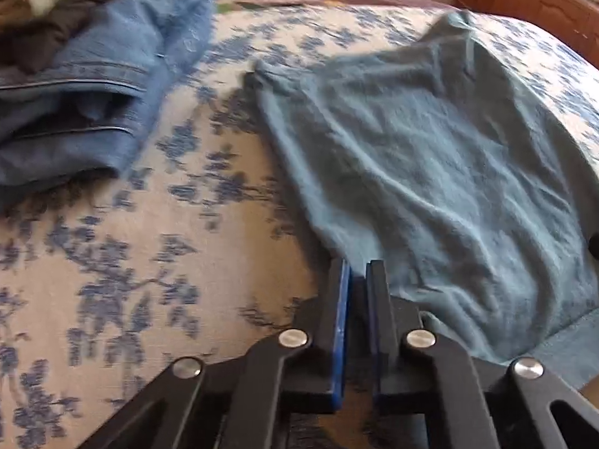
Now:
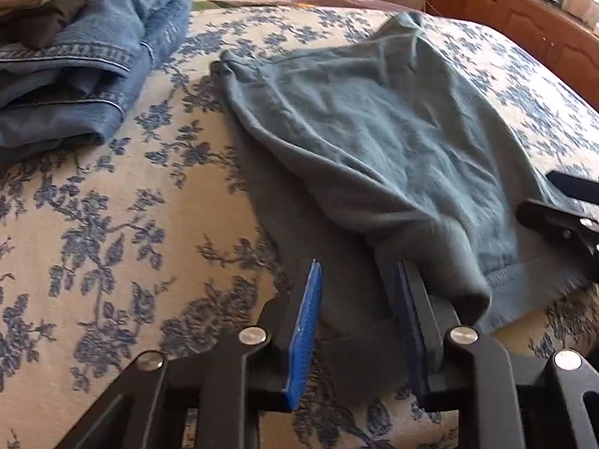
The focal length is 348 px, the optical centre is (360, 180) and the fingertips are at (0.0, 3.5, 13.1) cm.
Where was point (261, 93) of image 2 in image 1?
[301, 110]
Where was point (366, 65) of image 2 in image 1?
[420, 73]
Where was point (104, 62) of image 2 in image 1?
[111, 83]
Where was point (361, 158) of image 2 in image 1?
[427, 190]
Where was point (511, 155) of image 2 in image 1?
[582, 175]
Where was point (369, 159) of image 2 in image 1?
[437, 191]
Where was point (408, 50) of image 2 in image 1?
[462, 55]
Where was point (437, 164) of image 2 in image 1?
[510, 192]
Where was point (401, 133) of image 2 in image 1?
[466, 155]
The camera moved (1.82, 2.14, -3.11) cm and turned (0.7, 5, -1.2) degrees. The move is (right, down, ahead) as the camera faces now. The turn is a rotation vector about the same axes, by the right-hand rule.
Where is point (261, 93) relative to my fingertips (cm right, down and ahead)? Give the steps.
In image 1: (301, 110)
Lens distortion: too large to triangulate
Depth by eye ≈ 23.9 cm
Right of the camera ≈ -7.2 cm
Down from the camera ≈ -6.3 cm
From the fingertips = (right, down, depth) − fingertips = (-7.2, -6.3, 23.9) − (0.0, 3.5, 13.1) = (-7.2, -9.8, 10.8) cm
If I closed now, would that point be between the fingertips? no
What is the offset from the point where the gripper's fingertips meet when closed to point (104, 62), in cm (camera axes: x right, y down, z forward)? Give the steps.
In image 1: (111, 83)
Lens distortion: too large to triangulate
Depth by eye ≈ 15.7 cm
Right of the camera ≈ -15.4 cm
Down from the camera ≈ -7.1 cm
From the fingertips = (right, down, depth) − fingertips = (-15.4, -7.1, 15.7) − (0.0, 3.5, 13.1) = (-15.4, -10.6, 2.6) cm
If I closed now, would that point be between the fingertips? no
